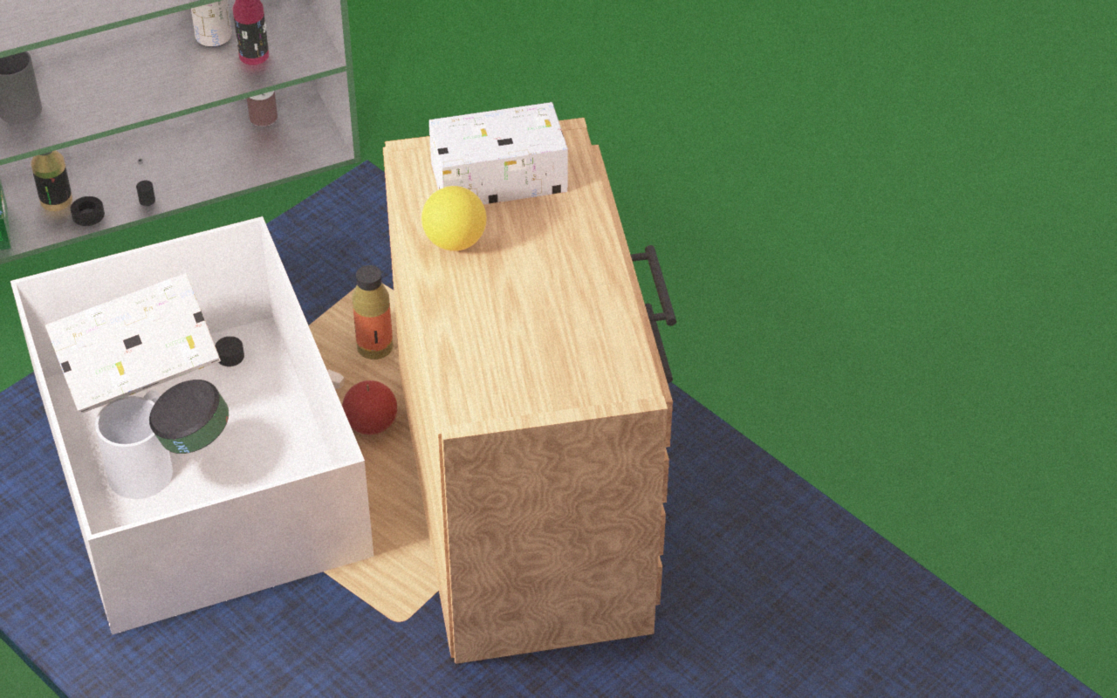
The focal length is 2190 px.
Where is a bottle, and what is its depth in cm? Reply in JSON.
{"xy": [372, 314], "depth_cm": 261.3}
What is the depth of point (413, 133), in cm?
414.2
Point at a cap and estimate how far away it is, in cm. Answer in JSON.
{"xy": [229, 351], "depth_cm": 265.1}
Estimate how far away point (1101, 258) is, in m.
3.92
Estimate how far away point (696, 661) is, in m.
2.38
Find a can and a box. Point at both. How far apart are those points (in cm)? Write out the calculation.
Can: at (188, 416), depth ≈ 242.2 cm
Box: at (501, 153), depth ≈ 227.4 cm
Gap across the image ≈ 44.6 cm
Depth gap = 242.2 - 227.4 = 14.8 cm
Distance = √(gap across the image² + depth gap²) = √(44.6² + 14.8²) = 47.0 cm
